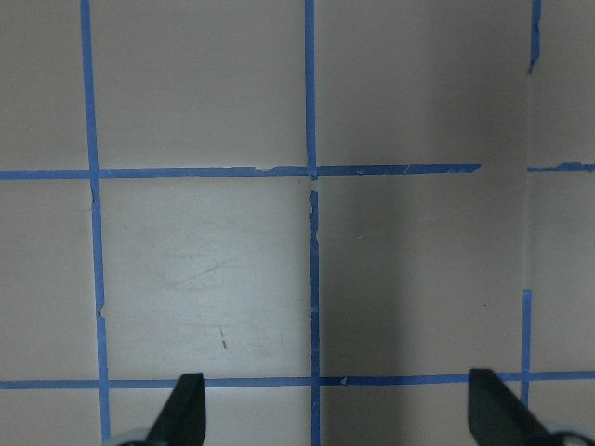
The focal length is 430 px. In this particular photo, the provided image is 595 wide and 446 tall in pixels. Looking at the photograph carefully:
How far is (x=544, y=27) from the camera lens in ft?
1.515

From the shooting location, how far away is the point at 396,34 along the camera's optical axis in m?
0.461

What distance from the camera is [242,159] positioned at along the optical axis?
18.54 inches

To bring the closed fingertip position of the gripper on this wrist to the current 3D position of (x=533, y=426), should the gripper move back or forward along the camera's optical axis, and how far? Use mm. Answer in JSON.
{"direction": "back", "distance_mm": 50}

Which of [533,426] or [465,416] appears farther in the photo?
[465,416]

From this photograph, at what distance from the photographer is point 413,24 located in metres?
0.460

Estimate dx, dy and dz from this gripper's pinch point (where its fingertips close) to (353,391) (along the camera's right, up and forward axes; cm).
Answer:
(4.9, -13.4, 33.3)

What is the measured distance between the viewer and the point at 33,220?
0.475 metres

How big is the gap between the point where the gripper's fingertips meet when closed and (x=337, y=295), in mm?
326

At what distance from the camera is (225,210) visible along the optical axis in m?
0.475

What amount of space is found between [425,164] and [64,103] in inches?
15.63

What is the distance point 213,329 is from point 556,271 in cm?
39.1

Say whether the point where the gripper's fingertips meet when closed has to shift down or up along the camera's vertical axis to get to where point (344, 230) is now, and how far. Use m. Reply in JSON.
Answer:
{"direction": "up", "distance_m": 0.051}

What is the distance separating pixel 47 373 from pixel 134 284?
144 mm

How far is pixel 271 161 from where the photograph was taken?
0.471 m

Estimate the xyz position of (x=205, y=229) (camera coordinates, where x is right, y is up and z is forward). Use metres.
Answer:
(-0.104, -0.006, 0.477)

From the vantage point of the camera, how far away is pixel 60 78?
46.3cm

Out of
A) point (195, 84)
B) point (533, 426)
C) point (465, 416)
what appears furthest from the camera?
point (465, 416)

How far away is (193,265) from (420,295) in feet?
0.840

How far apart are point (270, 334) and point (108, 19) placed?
1.259 feet

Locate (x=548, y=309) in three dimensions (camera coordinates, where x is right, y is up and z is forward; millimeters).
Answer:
(282, -96, 487)

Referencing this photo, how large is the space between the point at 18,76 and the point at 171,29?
17.4 cm

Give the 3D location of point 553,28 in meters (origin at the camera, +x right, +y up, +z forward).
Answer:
(0.273, 0.212, 0.462)

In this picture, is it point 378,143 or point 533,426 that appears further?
point 378,143

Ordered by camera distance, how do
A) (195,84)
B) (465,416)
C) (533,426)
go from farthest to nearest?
1. (465,416)
2. (195,84)
3. (533,426)

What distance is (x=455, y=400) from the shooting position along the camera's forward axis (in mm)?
495

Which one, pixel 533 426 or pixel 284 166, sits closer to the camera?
pixel 533 426
